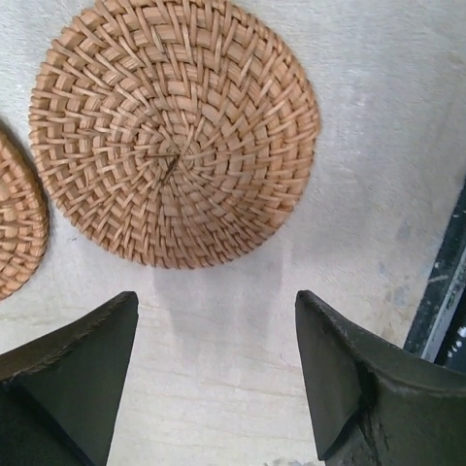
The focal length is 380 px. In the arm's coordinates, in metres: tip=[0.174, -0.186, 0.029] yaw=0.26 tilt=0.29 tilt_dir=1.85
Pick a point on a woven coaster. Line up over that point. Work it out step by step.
Woven coaster: at (175, 121)
Where the gripper would land: (218, 269)
Offset right in the picture: about -0.013 m
Offset up in the picture: about 0.064 m
Picture right, in the arm's axes = (cos(yaw), sin(yaw)) = (cos(0.26), sin(0.26)) = (0.966, 0.257)
Picture up, in the arm's axes = (-sin(yaw), cos(yaw)) = (-0.257, 0.966)
Move = offset right * picture right + offset up * picture up = -0.013 * (0.966, 0.257) + 0.064 * (-0.257, 0.966) = (-0.029, 0.058) m
Target = tip + move = (0.174, -0.186) + (-0.029, 0.058) = (0.145, -0.128) m
Length of the move = sqrt((-0.029)^2 + 0.058^2) = 0.065 m
Lined up to begin with (within 0.02 m)? 0.065 >= 0.02, so no
